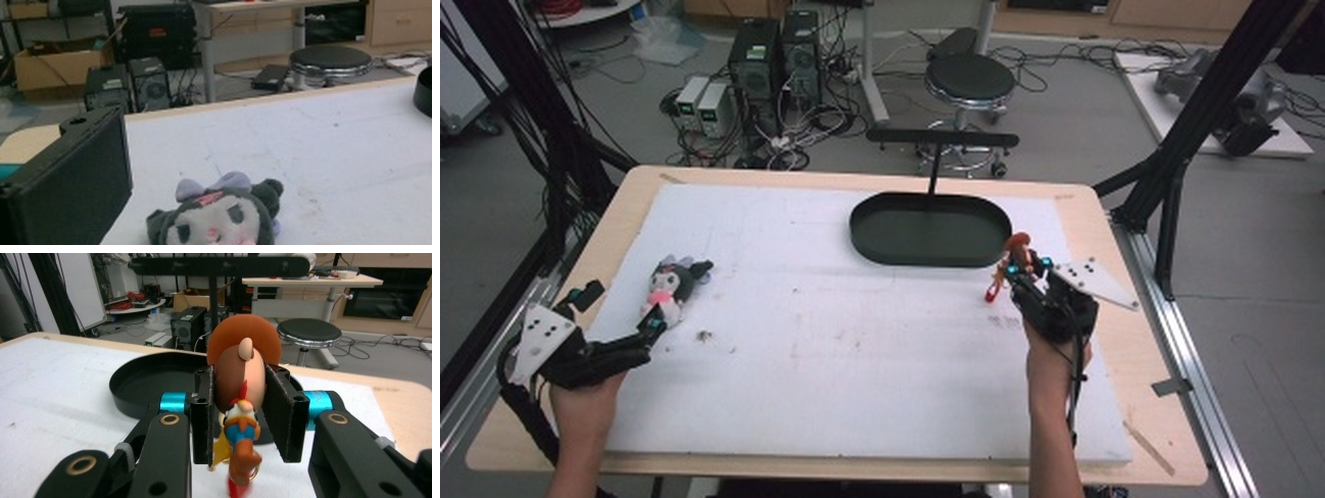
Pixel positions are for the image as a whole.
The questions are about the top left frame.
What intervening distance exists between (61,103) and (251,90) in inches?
45.96

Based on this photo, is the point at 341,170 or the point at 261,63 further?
the point at 261,63

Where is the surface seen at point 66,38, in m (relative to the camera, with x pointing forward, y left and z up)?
(2.941, 1.116, 0.649)

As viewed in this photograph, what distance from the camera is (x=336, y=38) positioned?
9.166ft

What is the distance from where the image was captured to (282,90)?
2.280m

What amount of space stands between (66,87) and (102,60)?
0.268 m

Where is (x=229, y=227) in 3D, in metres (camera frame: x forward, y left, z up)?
(0.192, -0.008, -0.054)

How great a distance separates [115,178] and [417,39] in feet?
10.896

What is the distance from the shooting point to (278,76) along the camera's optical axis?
2.370 metres

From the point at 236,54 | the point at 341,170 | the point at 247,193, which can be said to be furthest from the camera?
the point at 236,54

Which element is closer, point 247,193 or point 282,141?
point 247,193

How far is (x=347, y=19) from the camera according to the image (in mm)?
2748

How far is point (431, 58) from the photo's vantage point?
2488mm

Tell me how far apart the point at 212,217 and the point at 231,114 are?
260 millimetres

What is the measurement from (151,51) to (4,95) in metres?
0.988

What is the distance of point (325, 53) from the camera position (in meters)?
1.390

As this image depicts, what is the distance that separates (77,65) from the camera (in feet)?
7.708

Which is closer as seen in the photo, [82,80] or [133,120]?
[133,120]

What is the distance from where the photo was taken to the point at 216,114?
1.484 feet

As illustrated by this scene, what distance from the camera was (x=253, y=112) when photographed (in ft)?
1.479

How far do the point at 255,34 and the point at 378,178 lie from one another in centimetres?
177.8

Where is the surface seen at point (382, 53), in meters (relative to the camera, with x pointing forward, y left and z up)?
(2.847, -1.367, 0.570)

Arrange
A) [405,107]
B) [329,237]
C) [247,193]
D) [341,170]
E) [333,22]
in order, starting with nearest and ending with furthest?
[247,193] → [329,237] → [341,170] → [405,107] → [333,22]
